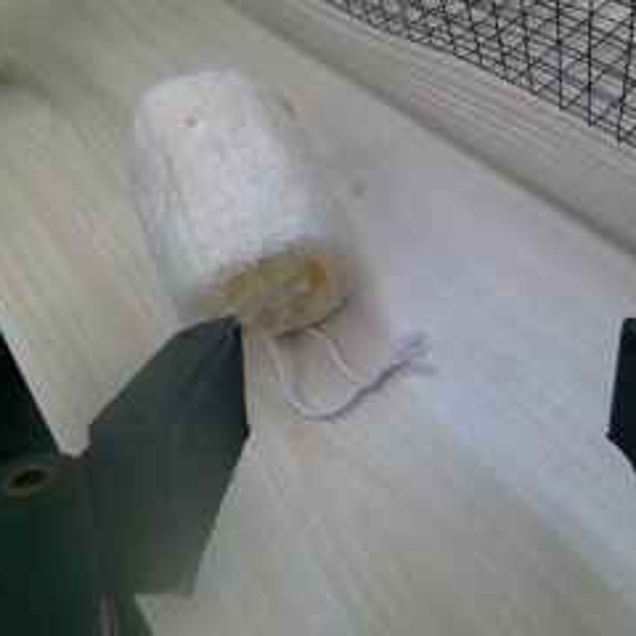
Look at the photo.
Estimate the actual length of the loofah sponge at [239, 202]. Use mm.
91 millimetres
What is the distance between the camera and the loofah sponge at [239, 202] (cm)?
16.7 centimetres
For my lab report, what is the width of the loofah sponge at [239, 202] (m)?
0.056 metres
